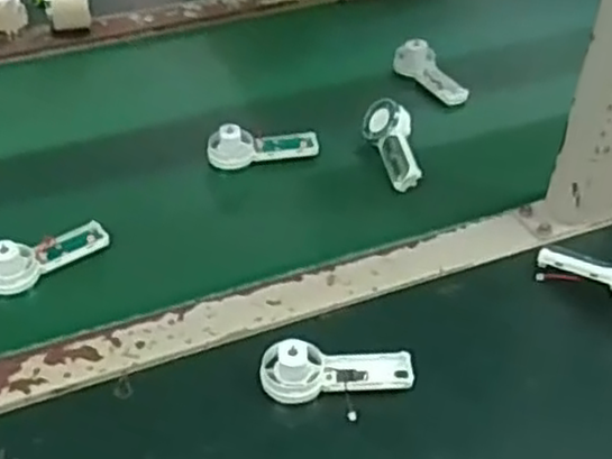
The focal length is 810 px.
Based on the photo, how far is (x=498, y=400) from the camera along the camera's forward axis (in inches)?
19.36

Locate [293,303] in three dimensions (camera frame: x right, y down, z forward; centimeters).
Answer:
(-0.9, 5.2, 56.4)

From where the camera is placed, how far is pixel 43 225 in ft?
2.022

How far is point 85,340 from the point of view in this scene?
0.532 m

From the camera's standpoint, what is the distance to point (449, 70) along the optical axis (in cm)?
82.0

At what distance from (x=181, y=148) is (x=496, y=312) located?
315 millimetres

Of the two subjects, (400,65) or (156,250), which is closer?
(156,250)

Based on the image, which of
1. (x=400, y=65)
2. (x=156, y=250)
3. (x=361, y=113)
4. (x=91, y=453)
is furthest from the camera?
(x=400, y=65)

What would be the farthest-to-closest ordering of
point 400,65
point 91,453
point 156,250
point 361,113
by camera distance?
point 400,65 > point 361,113 > point 156,250 > point 91,453

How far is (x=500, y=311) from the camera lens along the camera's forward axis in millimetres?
545

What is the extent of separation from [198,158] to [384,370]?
0.945 feet

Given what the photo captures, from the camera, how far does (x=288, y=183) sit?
689 millimetres

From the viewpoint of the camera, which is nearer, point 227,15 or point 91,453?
point 91,453

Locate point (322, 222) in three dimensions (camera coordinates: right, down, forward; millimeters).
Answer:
(14, -5, 667)

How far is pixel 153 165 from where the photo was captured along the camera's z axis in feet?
2.264

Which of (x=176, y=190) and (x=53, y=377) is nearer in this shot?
(x=53, y=377)

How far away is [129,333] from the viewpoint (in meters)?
0.537

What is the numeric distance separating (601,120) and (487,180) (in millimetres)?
125

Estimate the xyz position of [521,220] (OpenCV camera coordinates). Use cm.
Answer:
(16.6, -0.6, 63.0)

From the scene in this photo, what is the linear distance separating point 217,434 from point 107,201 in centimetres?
25.3

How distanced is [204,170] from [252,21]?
0.269m

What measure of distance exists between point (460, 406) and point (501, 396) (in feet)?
0.087

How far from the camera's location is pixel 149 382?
1.665 ft
